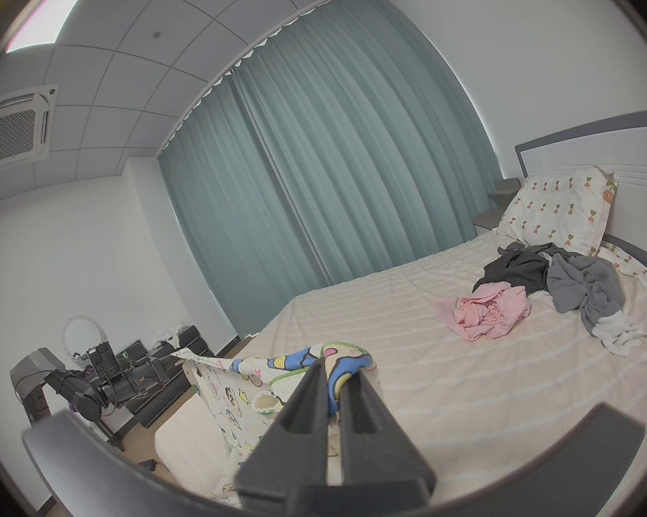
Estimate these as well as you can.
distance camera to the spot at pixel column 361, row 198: 1.5 m
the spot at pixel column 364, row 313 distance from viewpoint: 0.9 m
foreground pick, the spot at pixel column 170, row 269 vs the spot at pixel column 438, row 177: the spot at pixel column 438, row 177
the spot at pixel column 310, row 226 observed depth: 1.7 m
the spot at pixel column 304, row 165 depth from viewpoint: 1.5 m
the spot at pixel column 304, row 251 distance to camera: 1.8 m
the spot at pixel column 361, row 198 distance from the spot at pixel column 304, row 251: 0.7 m
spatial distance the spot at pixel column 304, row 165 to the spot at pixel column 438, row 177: 1.1 m
